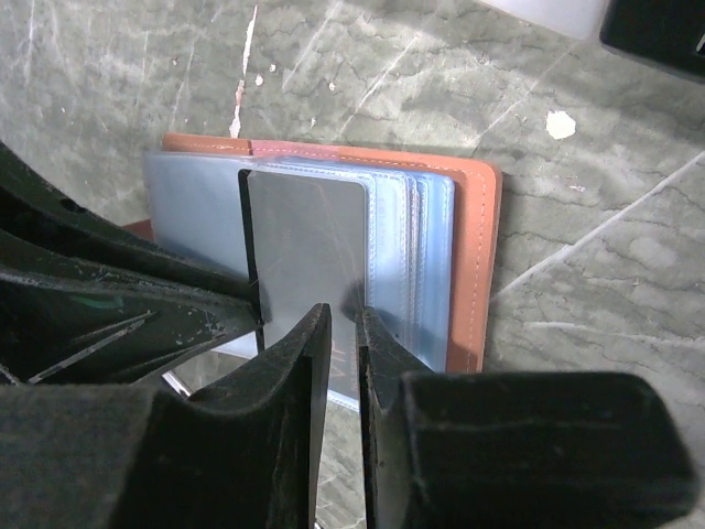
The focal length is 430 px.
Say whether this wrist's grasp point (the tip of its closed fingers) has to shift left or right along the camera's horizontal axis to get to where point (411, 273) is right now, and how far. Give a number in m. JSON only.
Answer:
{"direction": "right", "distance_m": 0.019}

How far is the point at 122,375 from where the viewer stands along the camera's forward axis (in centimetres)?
16.6

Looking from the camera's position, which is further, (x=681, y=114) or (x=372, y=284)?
(x=372, y=284)

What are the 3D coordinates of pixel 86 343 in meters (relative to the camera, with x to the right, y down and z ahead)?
(-0.100, 0.030, 0.157)

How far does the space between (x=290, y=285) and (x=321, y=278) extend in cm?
1.6

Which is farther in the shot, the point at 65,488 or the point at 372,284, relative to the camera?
the point at 372,284

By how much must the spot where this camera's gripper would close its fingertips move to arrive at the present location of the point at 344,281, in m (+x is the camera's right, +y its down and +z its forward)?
(-0.003, -0.010, 0.004)

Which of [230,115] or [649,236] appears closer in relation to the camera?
[649,236]

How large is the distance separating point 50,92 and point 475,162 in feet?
0.919

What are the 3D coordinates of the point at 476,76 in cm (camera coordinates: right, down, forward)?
(3.2, -5.2, 12.1)

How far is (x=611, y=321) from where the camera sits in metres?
0.118

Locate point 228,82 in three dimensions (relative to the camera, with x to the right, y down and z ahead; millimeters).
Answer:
(-54, -73, 176)

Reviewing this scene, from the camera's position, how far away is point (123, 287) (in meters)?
0.150

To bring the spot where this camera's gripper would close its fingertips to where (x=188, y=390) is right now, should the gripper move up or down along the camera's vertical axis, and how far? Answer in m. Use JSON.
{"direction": "down", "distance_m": 0.065}

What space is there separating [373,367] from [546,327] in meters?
0.066

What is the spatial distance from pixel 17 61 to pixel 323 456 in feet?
1.032

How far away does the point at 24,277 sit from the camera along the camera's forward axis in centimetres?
13.2

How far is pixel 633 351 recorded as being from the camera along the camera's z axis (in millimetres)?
117

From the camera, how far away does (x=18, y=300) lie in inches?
5.66

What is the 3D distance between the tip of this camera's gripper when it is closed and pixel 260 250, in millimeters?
46

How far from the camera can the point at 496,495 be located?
0.094 feet

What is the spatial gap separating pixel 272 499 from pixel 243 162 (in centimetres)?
12.1

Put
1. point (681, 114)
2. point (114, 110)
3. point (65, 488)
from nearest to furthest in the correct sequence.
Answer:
point (65, 488) → point (681, 114) → point (114, 110)

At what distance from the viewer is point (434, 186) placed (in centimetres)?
12.5

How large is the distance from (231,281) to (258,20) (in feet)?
0.328

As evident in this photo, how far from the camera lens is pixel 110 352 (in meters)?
0.161

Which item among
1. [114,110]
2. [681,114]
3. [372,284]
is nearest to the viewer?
[681,114]
